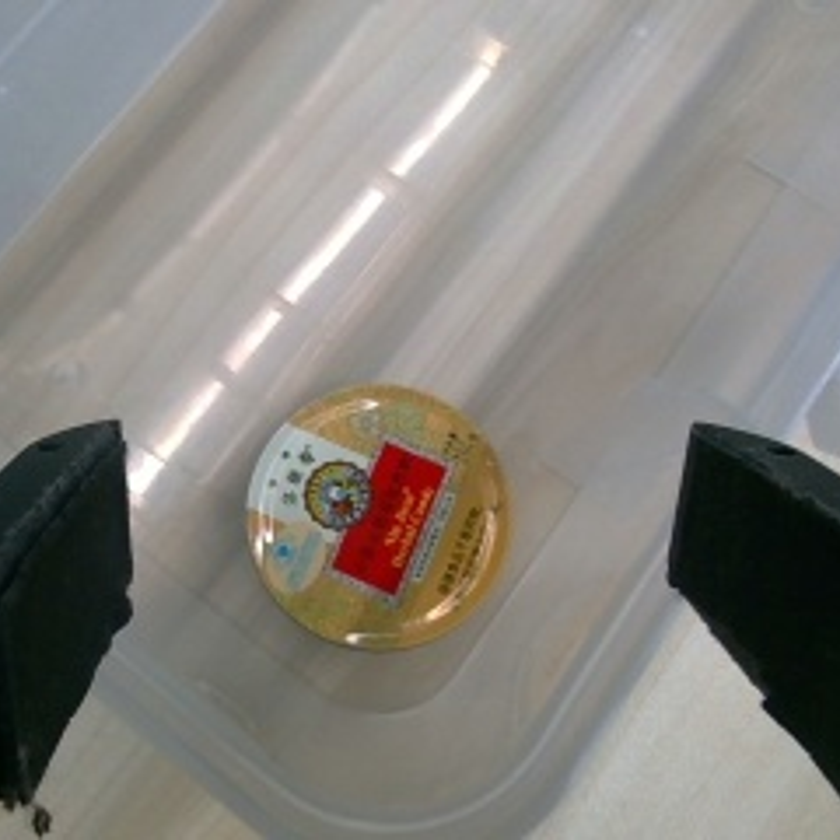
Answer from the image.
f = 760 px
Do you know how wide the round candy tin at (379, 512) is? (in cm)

7 cm

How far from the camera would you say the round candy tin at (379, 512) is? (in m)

0.20 m

